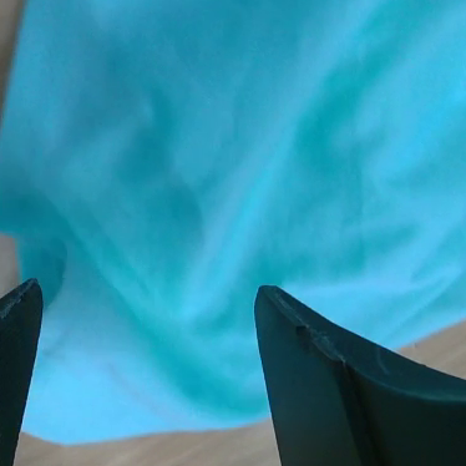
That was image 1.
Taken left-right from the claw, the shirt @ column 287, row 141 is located 5.1 cm right.
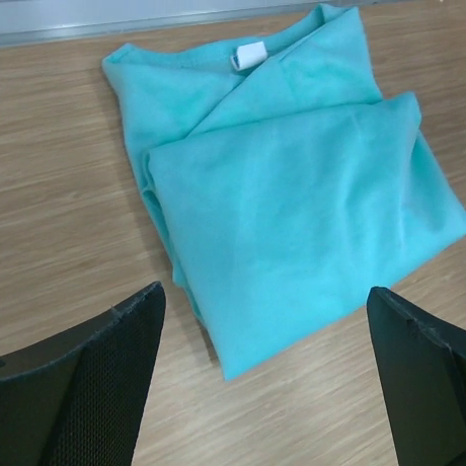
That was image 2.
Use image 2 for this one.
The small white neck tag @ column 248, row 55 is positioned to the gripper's left.
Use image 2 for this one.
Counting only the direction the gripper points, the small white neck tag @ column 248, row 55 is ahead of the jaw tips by 21.3 cm.
